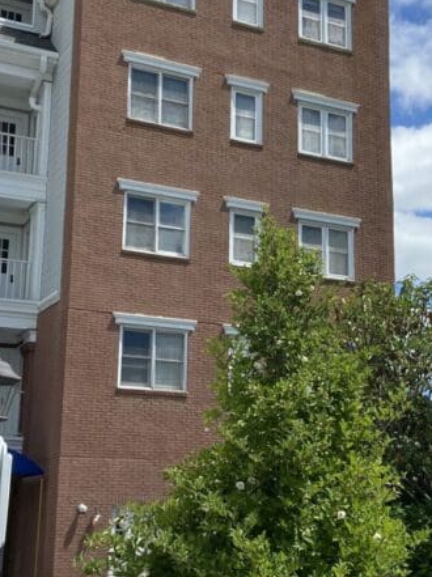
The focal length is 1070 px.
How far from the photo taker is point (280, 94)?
87.8 feet

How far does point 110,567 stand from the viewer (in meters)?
8.99

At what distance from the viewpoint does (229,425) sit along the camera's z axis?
8528mm

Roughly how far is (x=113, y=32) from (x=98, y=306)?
651 centimetres

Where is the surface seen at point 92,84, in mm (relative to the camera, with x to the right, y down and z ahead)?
(-2776, -4613, 24416)

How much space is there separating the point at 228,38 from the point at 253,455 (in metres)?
19.6

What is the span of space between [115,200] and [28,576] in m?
8.32

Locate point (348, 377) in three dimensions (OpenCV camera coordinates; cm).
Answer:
(111, 74, 882)

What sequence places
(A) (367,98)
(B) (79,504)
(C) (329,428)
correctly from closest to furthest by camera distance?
1. (C) (329,428)
2. (B) (79,504)
3. (A) (367,98)

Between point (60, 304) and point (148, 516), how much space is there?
15.2m

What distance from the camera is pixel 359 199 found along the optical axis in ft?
89.6

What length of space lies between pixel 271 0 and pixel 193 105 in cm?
398

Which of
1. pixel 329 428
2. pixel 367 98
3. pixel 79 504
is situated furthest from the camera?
pixel 367 98

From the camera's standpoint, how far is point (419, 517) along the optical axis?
14.4 metres

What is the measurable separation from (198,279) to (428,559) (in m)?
11.9

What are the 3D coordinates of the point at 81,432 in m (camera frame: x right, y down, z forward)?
(-2.80, 3.02, 22.68)

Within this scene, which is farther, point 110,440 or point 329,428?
point 110,440

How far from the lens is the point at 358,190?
27338 mm

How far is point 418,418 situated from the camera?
61.7 ft

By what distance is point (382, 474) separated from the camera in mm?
8723

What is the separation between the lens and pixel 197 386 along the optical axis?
2406 centimetres

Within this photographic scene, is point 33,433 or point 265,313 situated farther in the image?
point 33,433

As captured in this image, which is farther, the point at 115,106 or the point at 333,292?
the point at 115,106
